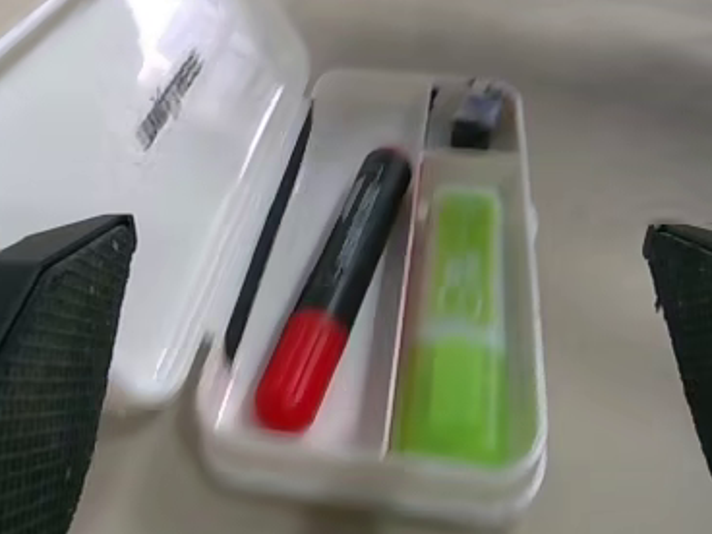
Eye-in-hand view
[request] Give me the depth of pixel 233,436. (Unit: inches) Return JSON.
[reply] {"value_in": 8.0}
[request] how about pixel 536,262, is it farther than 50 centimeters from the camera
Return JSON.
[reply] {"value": false}
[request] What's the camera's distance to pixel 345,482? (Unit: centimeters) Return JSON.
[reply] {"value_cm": 19.4}
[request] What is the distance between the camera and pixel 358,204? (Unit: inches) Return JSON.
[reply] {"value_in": 10.6}
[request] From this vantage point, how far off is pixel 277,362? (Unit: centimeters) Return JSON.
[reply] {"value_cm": 21.8}
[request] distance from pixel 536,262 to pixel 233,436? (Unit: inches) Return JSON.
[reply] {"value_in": 4.7}
